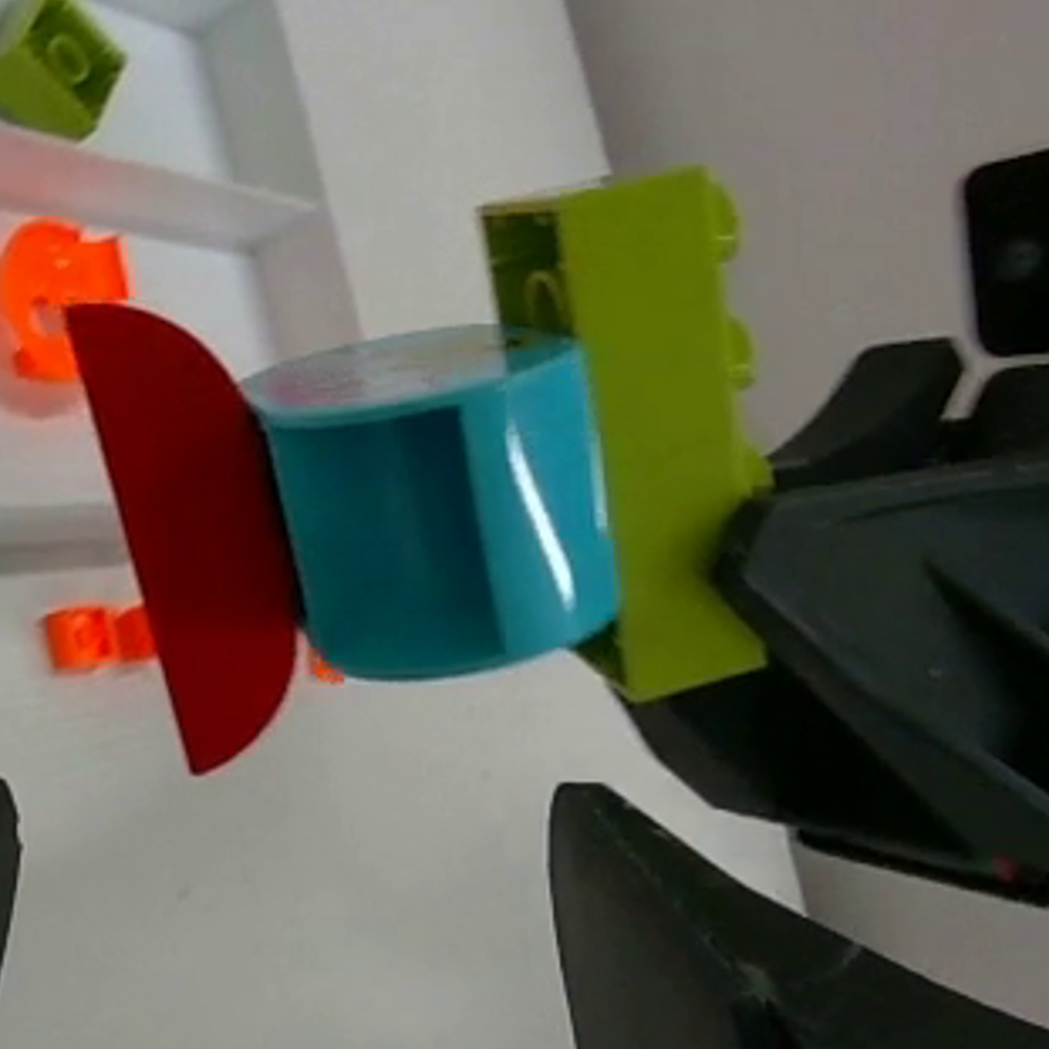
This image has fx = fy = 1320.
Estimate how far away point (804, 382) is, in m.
0.729
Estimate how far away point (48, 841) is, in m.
0.343
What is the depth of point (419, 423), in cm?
14.5
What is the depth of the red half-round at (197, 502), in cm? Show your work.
Physical size ≈ 5.8 cm
Edge pixels: (145, 310), (260, 733)
Apparent size = √((260 − 145)² + (733 − 310)²) = 438 px
Distance = focal length × physical size / apparent size = 1320 × 5.8 / 438 = 17.5 cm
